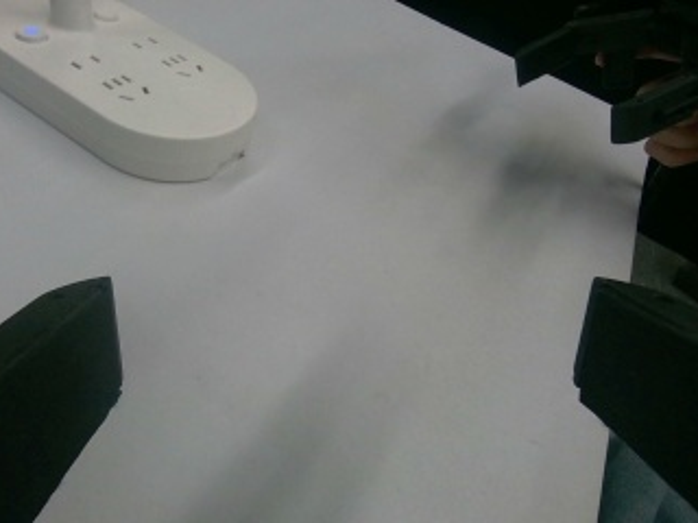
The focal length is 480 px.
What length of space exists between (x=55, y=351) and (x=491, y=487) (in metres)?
0.188

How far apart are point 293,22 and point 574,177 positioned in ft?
0.923

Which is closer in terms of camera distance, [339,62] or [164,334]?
[164,334]

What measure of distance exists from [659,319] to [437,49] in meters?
0.478

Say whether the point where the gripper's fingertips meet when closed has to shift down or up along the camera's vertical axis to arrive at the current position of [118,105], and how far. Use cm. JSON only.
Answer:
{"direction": "up", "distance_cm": 8.9}

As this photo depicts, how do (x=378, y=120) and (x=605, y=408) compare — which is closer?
(x=605, y=408)

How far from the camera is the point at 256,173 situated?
28.1 cm

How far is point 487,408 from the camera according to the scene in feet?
0.742

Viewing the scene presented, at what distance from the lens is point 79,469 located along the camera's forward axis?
153 mm

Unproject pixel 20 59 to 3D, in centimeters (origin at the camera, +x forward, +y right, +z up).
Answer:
(23.4, -17.4, 10.8)

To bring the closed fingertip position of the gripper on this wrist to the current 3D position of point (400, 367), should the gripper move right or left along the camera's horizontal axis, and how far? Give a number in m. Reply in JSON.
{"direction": "right", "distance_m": 0.025}

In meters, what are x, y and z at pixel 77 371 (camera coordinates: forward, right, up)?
(0.070, -0.042, -0.017)

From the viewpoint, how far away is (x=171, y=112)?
0.244 metres

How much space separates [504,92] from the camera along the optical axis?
1.538ft

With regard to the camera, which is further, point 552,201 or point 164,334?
point 552,201

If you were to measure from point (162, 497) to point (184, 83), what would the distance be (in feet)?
0.708

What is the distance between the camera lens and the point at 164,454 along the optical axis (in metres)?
0.166

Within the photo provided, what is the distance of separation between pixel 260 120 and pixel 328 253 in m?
0.121

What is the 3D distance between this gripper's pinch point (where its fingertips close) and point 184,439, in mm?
102

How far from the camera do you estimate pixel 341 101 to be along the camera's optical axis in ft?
1.207

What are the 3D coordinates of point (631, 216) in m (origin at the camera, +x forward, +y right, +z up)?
(0.387, 0.217, 0.035)

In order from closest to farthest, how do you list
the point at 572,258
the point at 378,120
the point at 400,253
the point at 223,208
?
the point at 223,208, the point at 400,253, the point at 572,258, the point at 378,120

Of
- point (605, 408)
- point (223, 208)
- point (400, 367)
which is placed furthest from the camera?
point (223, 208)

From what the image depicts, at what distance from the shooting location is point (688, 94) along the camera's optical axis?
0.255 metres

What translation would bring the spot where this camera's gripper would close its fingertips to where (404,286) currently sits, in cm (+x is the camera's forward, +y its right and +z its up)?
(14.6, 3.1, -0.6)

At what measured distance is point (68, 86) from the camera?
232 millimetres

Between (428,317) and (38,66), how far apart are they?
0.245 meters
